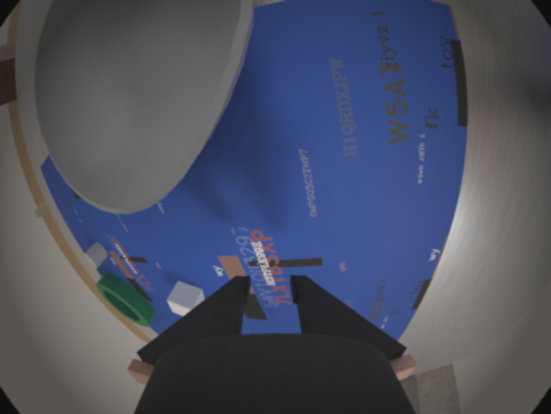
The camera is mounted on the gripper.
The distance from the fingertips to the spot at pixel <83, 212> is 23 centimetres.
The alignment correction needed for the block @ <184, 297> in the gripper's frame is 8 centimetres left and 6 centimetres down.
To line up with the cylinder @ <95, 255>, the gripper must shift left.
The forward offset of the roll of tape @ <127, 297> from the gripper's fingertips along the tool axis is 9 centimetres.
In the comparison of the bowl @ <135, 90> and the spot at pixel <339, 240>, the gripper's nearest is the spot at pixel <339, 240>.
Lining up the fingers on the roll of tape @ <127, 297> means moving them 20 centimetres left and 11 centimetres down.
The axial distance from the jaws to the block @ <184, 297> is 5 centimetres.
The remaining forward travel before the fingers are even with the cylinder @ <95, 255> is 7 centimetres.
